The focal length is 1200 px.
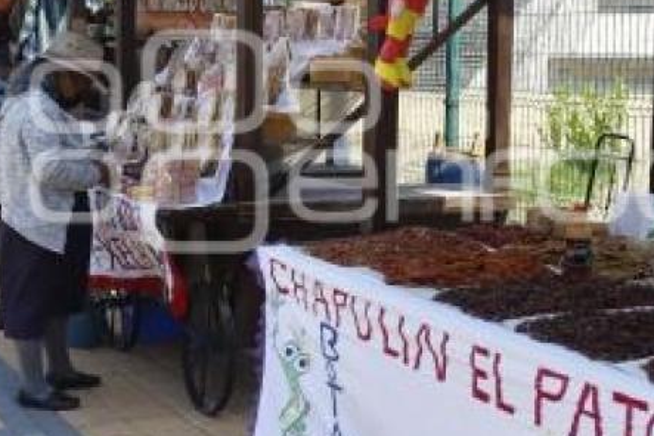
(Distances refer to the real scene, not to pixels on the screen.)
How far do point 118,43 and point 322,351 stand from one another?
15.4ft

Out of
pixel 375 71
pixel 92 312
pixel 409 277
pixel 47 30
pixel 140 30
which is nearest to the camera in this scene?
pixel 409 277

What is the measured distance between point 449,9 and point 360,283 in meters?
6.79

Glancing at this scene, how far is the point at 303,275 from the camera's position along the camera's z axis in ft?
14.3

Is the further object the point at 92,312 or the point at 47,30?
the point at 47,30

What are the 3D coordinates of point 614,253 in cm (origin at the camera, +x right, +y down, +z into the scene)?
(103, 13, 425)

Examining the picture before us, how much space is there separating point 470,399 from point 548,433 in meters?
0.35

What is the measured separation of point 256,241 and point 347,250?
5.16 feet

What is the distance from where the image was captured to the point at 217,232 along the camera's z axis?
6129 mm

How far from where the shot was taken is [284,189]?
637cm

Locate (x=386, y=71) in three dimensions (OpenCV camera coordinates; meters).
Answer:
(0.23, -0.58, 4.72)

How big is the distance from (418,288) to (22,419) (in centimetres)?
291

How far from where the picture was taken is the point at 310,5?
6806 mm

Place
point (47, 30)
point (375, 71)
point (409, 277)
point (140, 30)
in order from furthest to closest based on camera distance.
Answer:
1. point (47, 30)
2. point (140, 30)
3. point (375, 71)
4. point (409, 277)

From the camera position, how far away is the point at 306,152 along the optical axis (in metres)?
6.34

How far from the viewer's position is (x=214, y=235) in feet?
20.1

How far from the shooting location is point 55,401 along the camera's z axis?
6.20m

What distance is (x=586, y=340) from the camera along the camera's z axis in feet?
10.1

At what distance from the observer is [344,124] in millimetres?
6167

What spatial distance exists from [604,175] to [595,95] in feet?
6.07

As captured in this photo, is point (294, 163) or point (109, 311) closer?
point (294, 163)

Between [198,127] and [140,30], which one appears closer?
[198,127]

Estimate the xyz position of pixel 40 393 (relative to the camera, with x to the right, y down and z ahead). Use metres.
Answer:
(-1.42, 0.87, 6.22)
